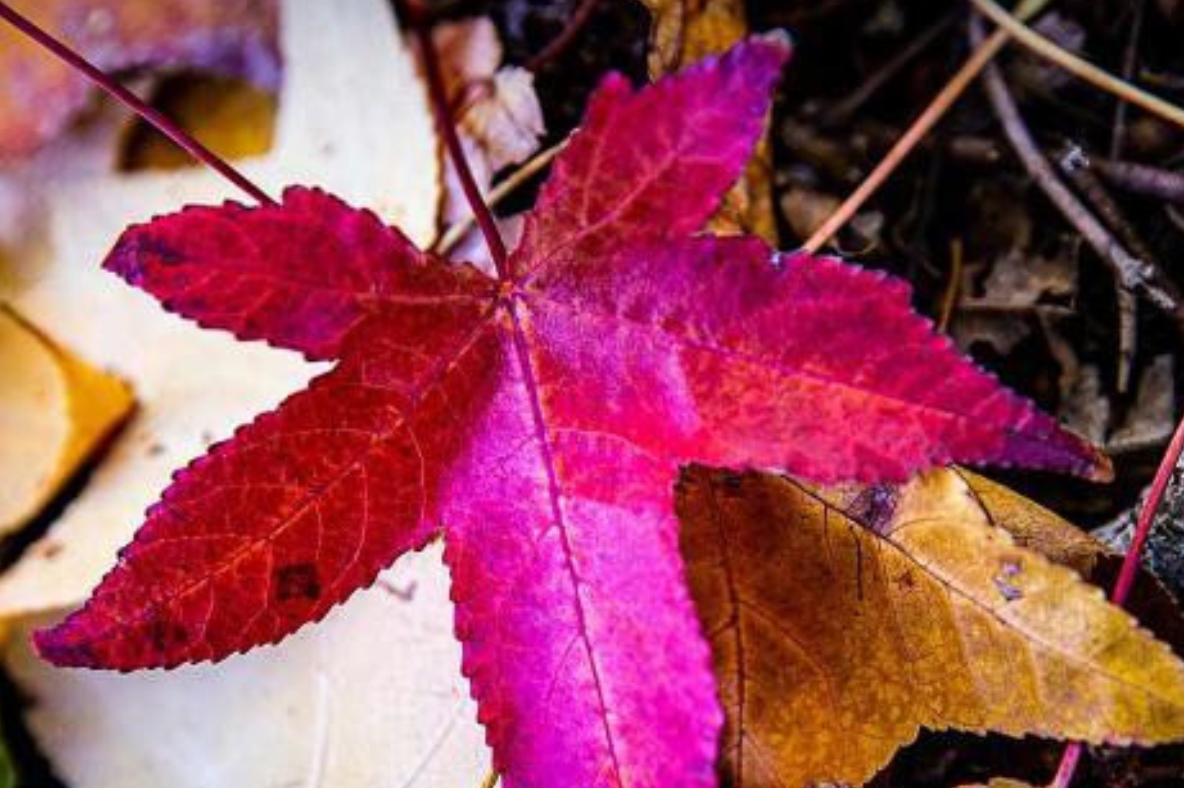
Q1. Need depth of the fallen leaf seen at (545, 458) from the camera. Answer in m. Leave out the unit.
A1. 0.141

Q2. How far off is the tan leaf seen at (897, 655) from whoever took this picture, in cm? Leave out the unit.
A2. 15.0

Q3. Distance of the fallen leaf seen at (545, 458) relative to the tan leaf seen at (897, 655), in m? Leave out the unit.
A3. 0.044

